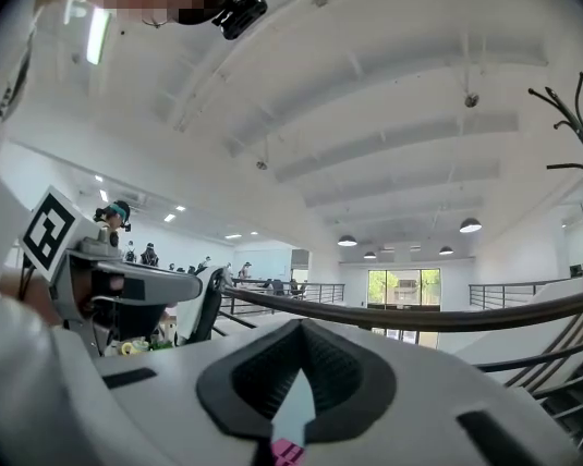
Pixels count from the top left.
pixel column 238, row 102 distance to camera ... 227 centimetres.
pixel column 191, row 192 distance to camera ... 286 centimetres.
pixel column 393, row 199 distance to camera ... 416 centimetres.
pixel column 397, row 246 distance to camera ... 548 centimetres.
